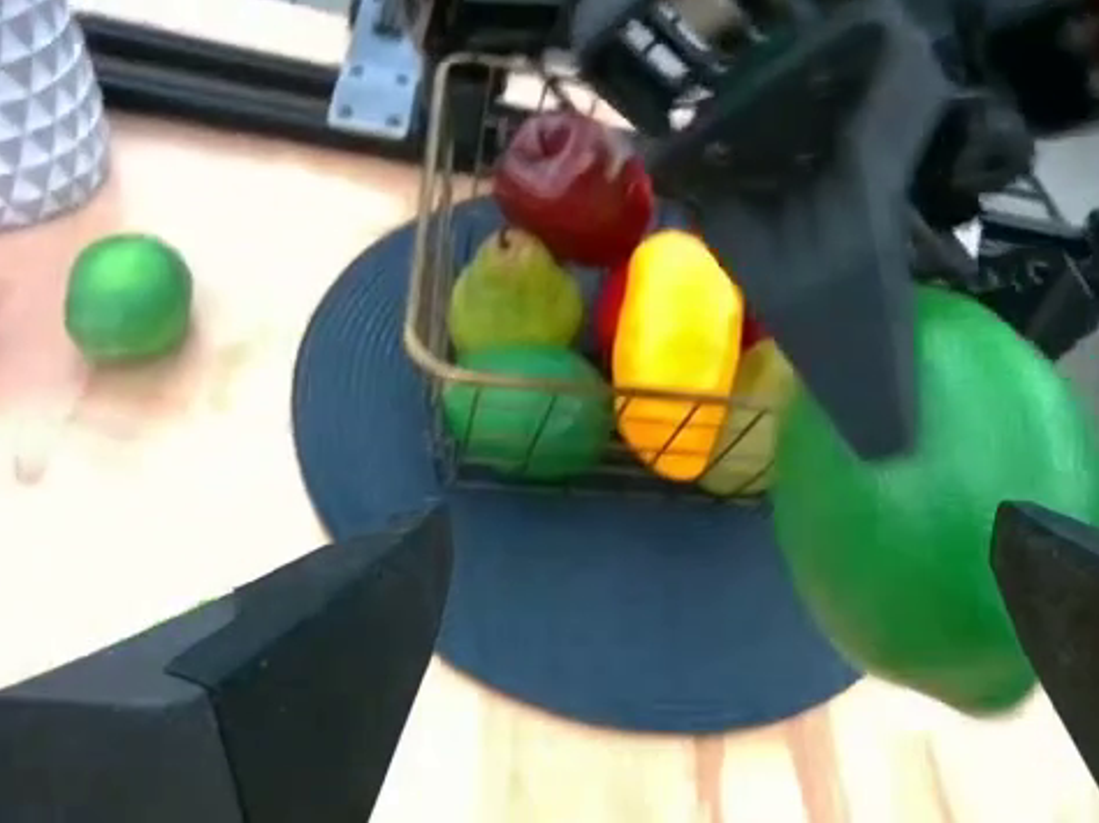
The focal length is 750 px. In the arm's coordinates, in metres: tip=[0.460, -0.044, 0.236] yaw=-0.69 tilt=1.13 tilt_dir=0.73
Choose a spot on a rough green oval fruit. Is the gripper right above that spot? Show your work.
Rough green oval fruit: at (884, 522)
Where the gripper would land: below the image
Gap right in the image: about 0.038 m
Gap up in the image: about 0.020 m
Image right, in the arm's axes = (cos(yaw), sin(yaw)) = (cos(-0.69), sin(-0.69)) = (0.771, -0.637)
Image up, in the arm's axes = (-sin(yaw), cos(yaw)) = (0.637, 0.771)
Move = gap right * image right + gap up * image up = 0.038 * (0.771, -0.637) + 0.020 * (0.637, 0.771) = (0.042, -0.009) m
Target = tip + move = (0.460, -0.044) + (0.042, -0.009) = (0.502, -0.053) m
Distance to move = sqrt(0.042^2 + (-0.009)^2) = 0.043 m
Lined up (within 0.02 m)? 0.043 >= 0.02, so no
